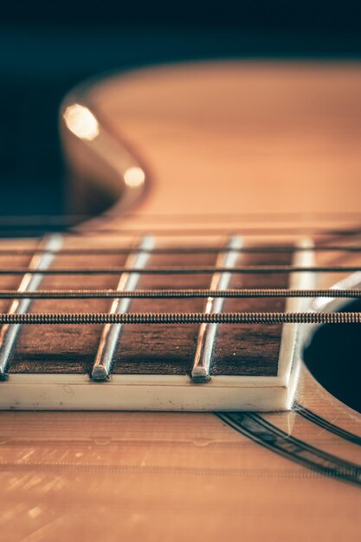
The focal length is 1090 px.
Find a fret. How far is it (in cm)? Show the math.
Location: (120, 309)
Opposite edges: (96, 380), (146, 236)
Span in the image = sqrt((146 - 96)^2 + (380 - 236)^2) = 152 px
Real span: about 2.0 cm
Distance from the camera = focal length * real span / span in the image = 1090 * 2.0 / 152 = 14.3 cm
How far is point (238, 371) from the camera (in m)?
0.137
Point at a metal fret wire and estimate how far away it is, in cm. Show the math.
Location: (213, 306)
Opposite edges: (196, 381), (234, 235)
Span in the image = sqrt((234 - 196)^2 + (381 - 235)^2) = 151 px
Real span: about 2.0 cm
Distance from the camera = focal length * real span / span in the image = 1090 * 2.0 / 151 = 14.4 cm
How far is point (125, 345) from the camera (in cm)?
14.3
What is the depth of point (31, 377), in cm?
13.8
